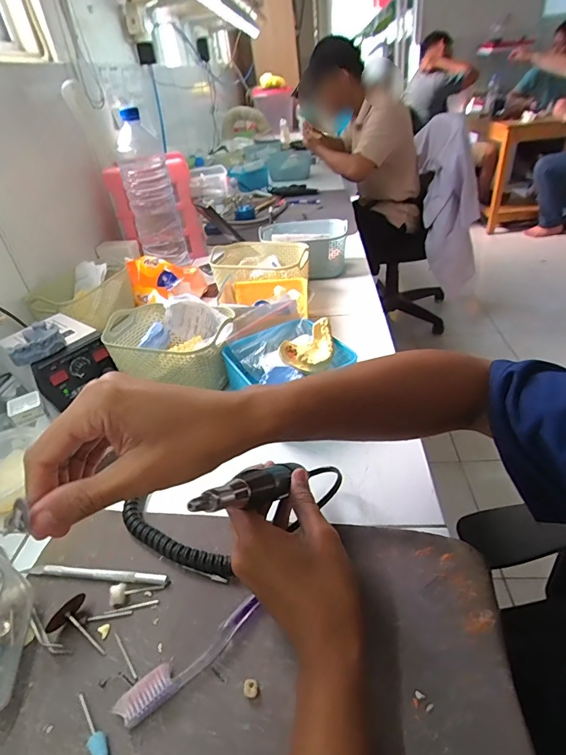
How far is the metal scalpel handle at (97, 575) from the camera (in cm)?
35.8
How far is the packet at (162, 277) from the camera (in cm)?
78.6
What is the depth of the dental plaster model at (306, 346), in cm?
50.8
